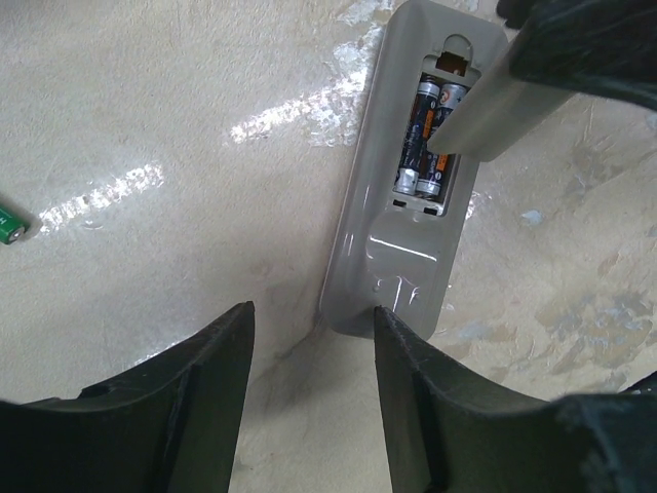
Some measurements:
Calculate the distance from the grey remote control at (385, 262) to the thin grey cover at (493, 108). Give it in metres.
0.07 metres.
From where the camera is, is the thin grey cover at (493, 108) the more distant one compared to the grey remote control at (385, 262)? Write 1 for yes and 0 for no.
0
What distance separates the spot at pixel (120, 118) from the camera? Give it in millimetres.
151 millimetres.
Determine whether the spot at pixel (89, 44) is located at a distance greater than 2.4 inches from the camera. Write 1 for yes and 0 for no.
1
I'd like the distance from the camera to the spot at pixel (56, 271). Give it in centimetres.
15 centimetres.
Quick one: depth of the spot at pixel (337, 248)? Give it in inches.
6 inches.
